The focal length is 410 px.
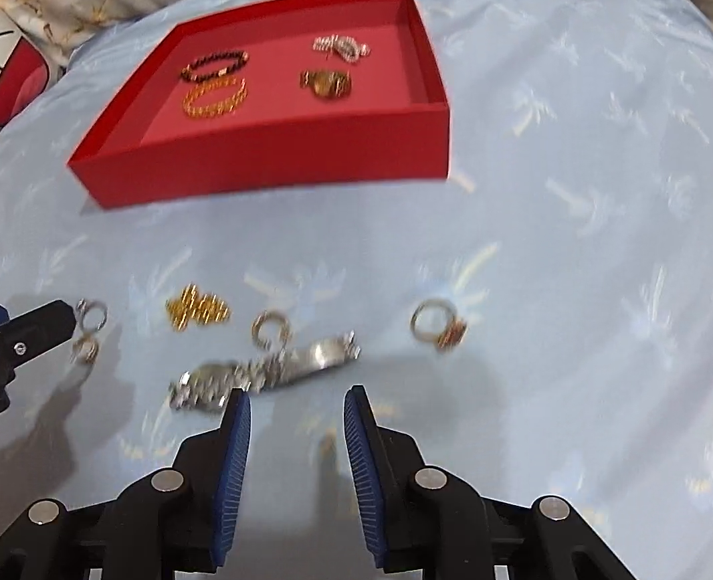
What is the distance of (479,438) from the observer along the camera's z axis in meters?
0.152

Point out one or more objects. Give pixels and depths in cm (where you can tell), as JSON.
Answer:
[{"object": "silver watch", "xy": [267, 368], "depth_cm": 17.5}, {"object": "gold chain", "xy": [197, 307]}, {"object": "red tray", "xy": [281, 157], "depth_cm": 21.9}]

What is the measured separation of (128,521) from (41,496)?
0.162m

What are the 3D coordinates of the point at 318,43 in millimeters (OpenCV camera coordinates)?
(-28, -231, 338)

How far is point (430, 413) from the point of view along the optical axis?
16.1 cm

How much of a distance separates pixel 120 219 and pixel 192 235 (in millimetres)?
70

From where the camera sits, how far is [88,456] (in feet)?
0.525

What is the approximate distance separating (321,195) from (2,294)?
0.825ft

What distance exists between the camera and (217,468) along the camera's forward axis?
81 millimetres

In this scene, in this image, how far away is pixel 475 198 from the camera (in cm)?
22.1

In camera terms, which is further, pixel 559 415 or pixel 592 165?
pixel 592 165

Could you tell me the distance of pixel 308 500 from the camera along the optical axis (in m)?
0.146

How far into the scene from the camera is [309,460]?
155mm

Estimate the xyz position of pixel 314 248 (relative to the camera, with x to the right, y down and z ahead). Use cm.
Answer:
(-2.1, -2.2, 21.4)

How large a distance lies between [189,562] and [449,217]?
19.6 centimetres

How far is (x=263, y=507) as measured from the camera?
0.145m

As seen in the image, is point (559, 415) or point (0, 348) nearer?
point (0, 348)
